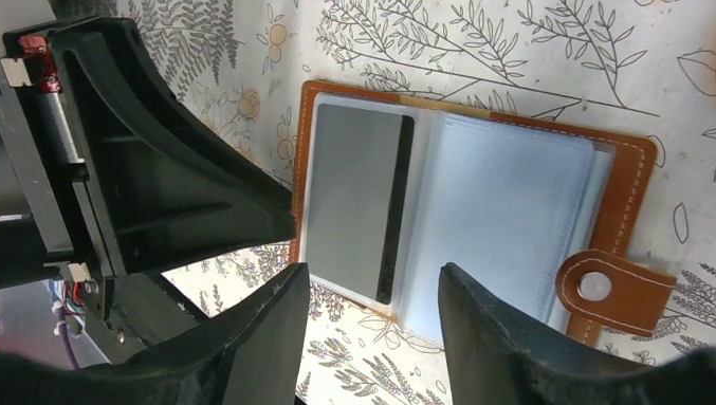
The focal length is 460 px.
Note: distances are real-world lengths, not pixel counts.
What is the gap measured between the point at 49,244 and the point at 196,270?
144 mm

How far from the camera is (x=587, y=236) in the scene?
0.16 metres

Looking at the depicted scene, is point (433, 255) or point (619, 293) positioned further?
point (433, 255)

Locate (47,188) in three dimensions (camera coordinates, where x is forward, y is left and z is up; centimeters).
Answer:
(17.8, 11.9, 0.5)

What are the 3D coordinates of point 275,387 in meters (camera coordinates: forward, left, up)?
(0.101, 0.018, -0.041)

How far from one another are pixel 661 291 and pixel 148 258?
0.20m

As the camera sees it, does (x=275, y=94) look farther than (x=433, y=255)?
Yes

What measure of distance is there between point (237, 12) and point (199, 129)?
0.09 m

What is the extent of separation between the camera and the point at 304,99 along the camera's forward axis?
0.24 meters

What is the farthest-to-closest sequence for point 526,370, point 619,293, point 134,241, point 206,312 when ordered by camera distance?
1. point 206,312
2. point 134,241
3. point 619,293
4. point 526,370

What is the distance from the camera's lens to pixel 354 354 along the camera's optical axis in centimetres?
24.1

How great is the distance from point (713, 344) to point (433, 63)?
0.14m

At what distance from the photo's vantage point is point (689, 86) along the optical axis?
0.452 ft

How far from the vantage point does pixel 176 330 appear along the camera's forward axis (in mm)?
353

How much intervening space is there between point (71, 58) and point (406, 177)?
13.2cm

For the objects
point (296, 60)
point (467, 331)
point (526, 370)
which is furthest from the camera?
point (296, 60)

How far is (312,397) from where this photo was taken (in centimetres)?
26.7

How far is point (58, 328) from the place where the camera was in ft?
1.67

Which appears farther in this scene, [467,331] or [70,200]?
[70,200]

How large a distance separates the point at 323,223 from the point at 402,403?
9.8cm

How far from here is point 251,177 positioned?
23.8cm

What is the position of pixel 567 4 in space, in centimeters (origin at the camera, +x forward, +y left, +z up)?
(15.7, -7.3, 6.9)

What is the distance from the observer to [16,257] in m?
0.41
